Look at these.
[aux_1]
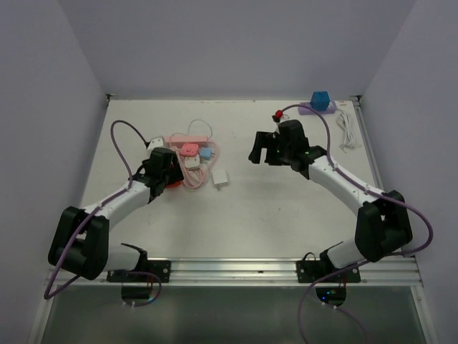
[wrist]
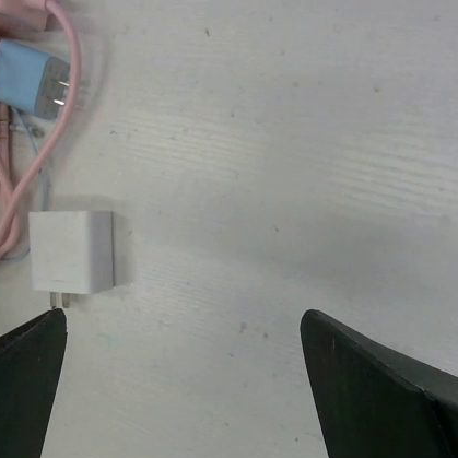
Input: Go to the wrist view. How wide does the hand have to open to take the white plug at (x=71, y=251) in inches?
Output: 2.3 in.
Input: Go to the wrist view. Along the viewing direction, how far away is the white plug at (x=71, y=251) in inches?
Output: 11.2 in.
